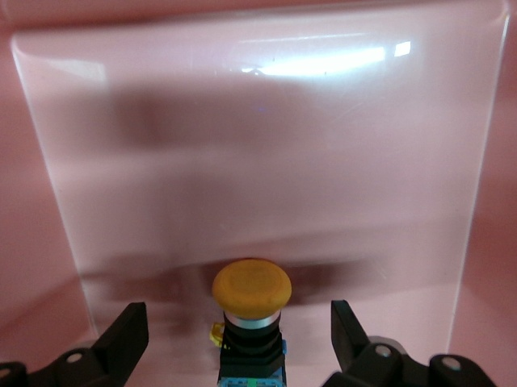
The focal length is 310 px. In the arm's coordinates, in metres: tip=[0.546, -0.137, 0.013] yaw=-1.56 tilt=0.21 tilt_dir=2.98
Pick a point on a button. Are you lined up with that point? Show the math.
Button: pixel (251, 319)
Spot straight below the gripper: (239, 308)
Error right in the image: about 0.007 m
Error up in the image: about 0.003 m
Image right, in the arm's axes = (cos(yaw), sin(yaw)) = (cos(-1.56), sin(-1.56)) = (0.011, -1.000)
Image up, in the arm's axes = (-sin(yaw), cos(yaw)) = (1.000, 0.011)
Move = error right * image right + error up * image up = 0.007 * (0.011, -1.000) + 0.003 * (1.000, 0.011) = (0.003, -0.007) m
Goal = tip + move = (0.546, -0.137) + (0.003, -0.007) = (0.549, -0.144) m
Distance to move = sqrt(0.003^2 + (-0.007)^2) = 0.008 m
Lined up (within 0.02 m)? 0.008 < 0.02, so yes
